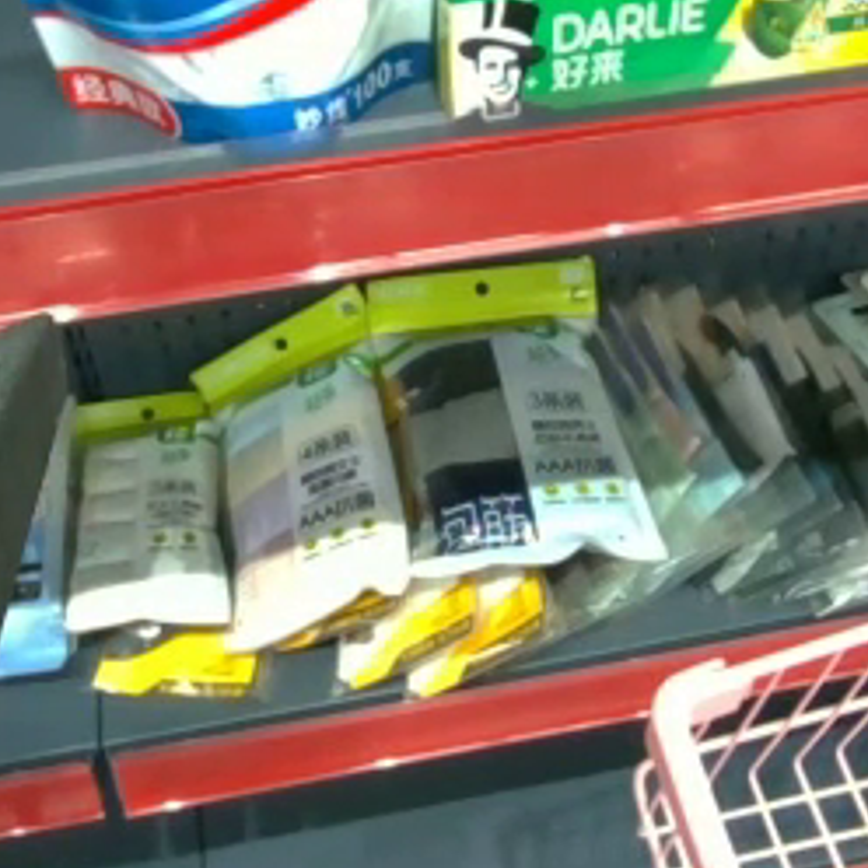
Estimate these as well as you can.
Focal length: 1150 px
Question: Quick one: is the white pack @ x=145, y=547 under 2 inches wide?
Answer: No

